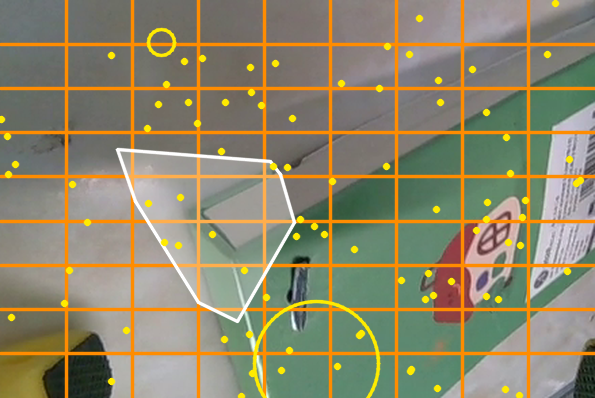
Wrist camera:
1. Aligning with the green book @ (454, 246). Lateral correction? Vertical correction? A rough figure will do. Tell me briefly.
It needs 3 centimetres right and 0 centimetres up.
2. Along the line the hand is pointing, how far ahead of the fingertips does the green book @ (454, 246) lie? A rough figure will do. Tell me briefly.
Approximately 3 centimetres.
